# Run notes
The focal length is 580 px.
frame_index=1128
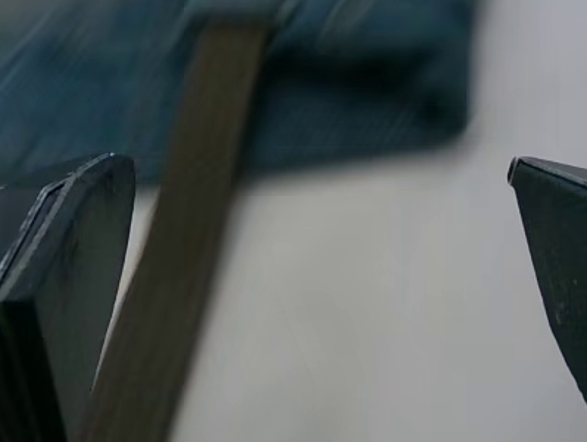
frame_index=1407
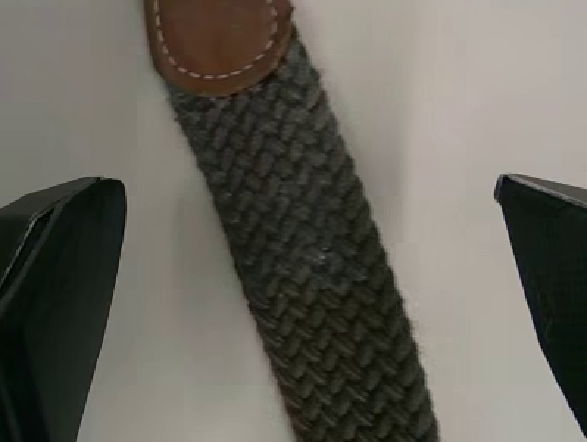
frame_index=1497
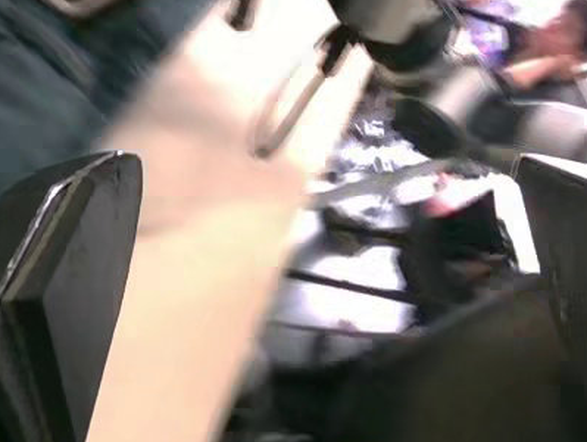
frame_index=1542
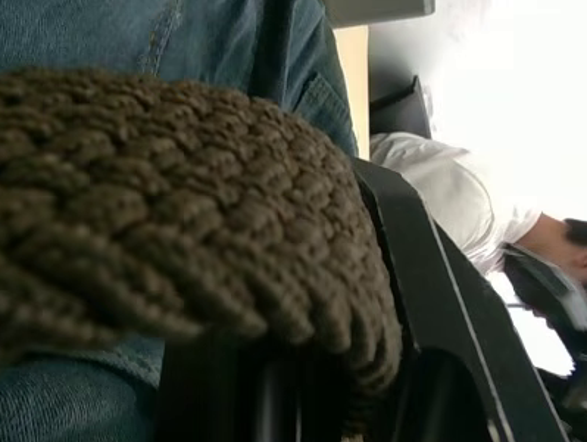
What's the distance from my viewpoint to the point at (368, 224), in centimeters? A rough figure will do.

roughly 7 cm

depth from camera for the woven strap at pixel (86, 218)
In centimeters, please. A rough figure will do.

roughly 6 cm

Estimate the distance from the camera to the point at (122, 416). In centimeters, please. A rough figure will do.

roughly 18 cm

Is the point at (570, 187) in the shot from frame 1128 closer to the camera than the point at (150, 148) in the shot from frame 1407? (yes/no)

yes

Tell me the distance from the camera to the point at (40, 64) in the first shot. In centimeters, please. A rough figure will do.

roughly 27 cm

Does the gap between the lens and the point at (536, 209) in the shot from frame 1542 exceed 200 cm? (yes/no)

no

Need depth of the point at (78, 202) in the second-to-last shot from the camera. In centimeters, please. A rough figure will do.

roughly 7 cm

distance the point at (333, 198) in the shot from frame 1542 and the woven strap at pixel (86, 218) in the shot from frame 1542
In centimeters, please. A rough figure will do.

roughly 3 cm

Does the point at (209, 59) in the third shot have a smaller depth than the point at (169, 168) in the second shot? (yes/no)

no

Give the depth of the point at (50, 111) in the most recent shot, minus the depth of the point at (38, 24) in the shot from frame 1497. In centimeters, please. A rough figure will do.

-19 cm

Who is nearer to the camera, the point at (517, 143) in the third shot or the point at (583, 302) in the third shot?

the point at (583, 302) in the third shot

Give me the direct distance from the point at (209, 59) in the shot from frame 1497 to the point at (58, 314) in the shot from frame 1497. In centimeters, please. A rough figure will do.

roughly 33 cm

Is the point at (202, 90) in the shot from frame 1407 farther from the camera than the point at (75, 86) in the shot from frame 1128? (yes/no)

no

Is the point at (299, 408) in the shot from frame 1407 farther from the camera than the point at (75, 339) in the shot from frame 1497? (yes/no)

yes

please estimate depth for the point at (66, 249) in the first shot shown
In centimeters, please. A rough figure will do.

roughly 7 cm

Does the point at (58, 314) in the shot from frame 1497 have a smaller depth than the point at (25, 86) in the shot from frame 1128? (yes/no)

yes

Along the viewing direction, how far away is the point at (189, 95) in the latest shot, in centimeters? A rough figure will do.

roughly 7 cm

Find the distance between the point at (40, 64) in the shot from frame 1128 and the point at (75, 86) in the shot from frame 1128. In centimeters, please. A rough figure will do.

roughly 3 cm

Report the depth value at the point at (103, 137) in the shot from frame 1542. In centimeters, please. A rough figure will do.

roughly 6 cm

